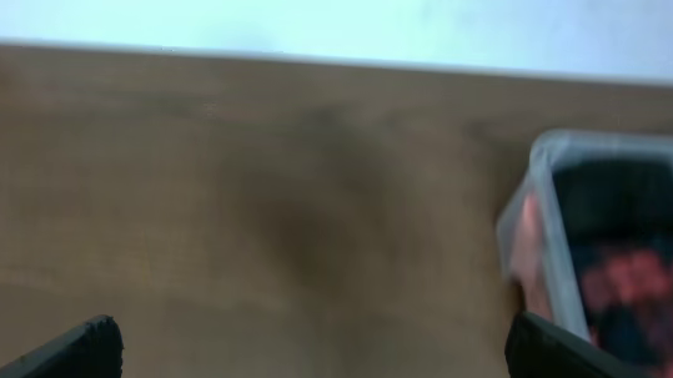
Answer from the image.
The remaining forward travel before the fingers are even with the plaid cloth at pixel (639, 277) is 16.7 centimeters.
